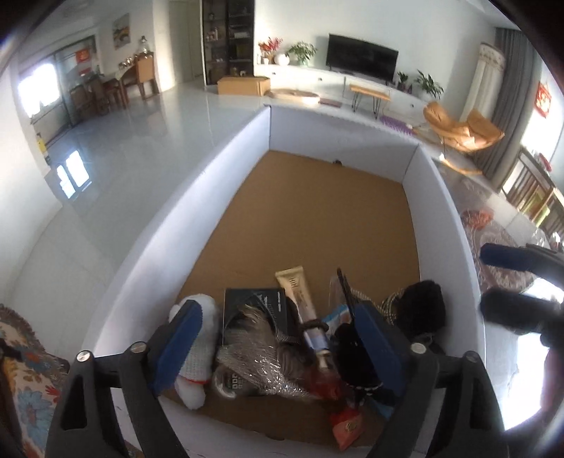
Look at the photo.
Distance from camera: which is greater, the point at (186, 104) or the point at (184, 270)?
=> I'd go with the point at (186, 104).
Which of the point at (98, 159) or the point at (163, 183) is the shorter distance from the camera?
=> Looks like the point at (163, 183).
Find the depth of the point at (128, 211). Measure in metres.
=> Approximately 1.2m.
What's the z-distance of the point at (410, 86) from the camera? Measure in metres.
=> That's 1.9m.
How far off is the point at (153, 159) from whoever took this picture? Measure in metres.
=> Looks like 1.5m.
